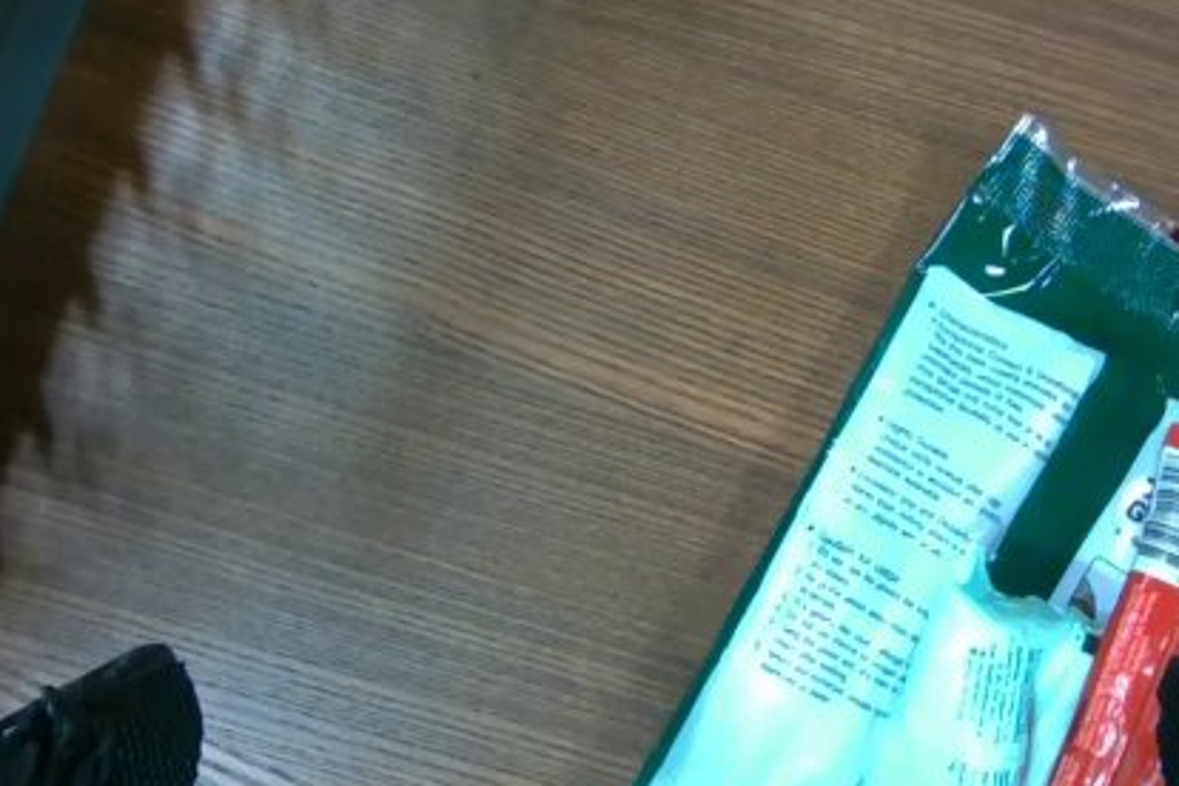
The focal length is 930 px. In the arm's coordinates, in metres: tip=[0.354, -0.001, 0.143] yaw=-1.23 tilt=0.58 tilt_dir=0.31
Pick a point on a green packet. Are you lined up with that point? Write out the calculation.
Green packet: pixel (1080, 334)
Going straight down, the gripper lands at: (668, 568)
Offset right in the picture ~ 0.109 m
Offset up in the picture ~ 0.062 m
Picture right, in the arm's axes = (cos(yaw), sin(yaw)) = (cos(-1.23), sin(-1.23)) = (0.334, -0.942)
Picture up, in the arm's axes = (-sin(yaw), cos(yaw)) = (0.942, 0.334)
Move = offset right * picture right + offset up * picture up = 0.109 * (0.334, -0.942) + 0.062 * (0.942, 0.334) = (0.095, -0.082) m
Target = tip + move = (0.354, -0.001) + (0.095, -0.082) = (0.449, -0.083) m
Length of the move = sqrt(0.095**2 + (-0.082)**2) = 0.125 m
Lined up (within 0.02 m)? 0.125 >= 0.02, so no
